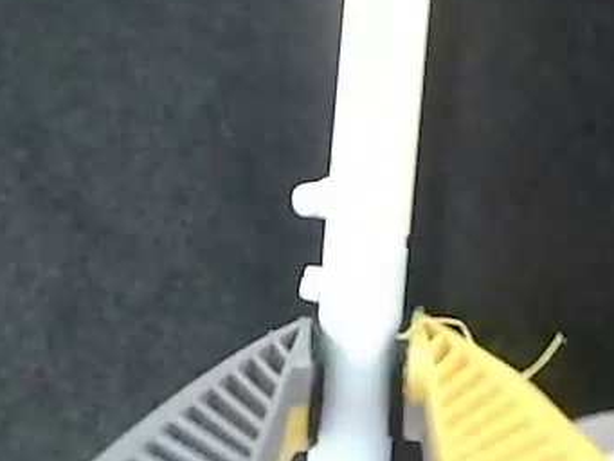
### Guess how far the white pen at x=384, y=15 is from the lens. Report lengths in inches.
~5.5 in

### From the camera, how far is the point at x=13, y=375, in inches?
~8.0 in

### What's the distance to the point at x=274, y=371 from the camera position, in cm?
~12.8 cm

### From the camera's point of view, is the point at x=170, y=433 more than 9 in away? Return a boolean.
false

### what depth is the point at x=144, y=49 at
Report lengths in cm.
~18.9 cm

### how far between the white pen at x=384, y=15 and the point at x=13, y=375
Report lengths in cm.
~12.5 cm

